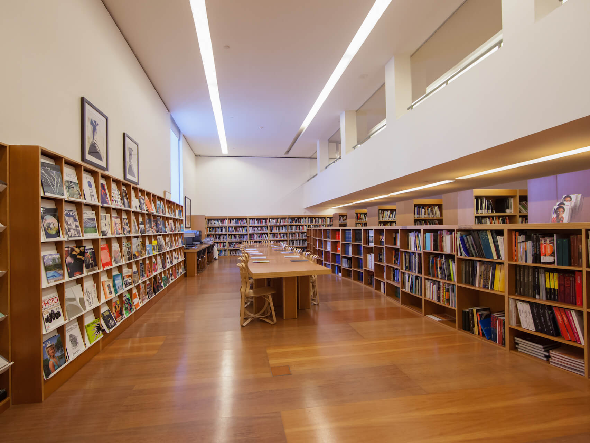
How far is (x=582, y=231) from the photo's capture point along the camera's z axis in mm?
2421

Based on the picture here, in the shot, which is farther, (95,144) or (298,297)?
(298,297)

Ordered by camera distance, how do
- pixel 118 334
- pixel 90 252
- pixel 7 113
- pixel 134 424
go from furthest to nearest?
pixel 118 334 > pixel 90 252 > pixel 7 113 > pixel 134 424

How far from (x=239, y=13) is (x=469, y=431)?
534cm

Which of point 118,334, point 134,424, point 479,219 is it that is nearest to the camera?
point 134,424

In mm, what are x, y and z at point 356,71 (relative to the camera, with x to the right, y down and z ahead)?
(1244, -3072, 5917)

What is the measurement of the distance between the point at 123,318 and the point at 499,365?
4100 mm

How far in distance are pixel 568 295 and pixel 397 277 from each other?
2542 millimetres

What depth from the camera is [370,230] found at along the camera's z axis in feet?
19.7

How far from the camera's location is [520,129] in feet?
9.84

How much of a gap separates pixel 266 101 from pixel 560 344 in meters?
6.88

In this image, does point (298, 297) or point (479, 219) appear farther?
point (479, 219)

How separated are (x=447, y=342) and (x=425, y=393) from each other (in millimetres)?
1197

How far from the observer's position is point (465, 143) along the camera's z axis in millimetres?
3694

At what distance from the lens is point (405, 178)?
5.25 m

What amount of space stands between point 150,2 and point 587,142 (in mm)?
5553

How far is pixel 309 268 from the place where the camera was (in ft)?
12.8

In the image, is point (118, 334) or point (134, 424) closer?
point (134, 424)

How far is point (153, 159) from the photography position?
5.87 metres

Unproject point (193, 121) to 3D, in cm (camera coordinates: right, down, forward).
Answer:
(-300, -294, 827)

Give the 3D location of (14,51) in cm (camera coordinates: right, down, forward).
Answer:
(-228, -138, 222)

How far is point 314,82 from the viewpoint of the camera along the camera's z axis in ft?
20.8

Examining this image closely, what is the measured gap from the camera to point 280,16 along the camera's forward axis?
430 centimetres
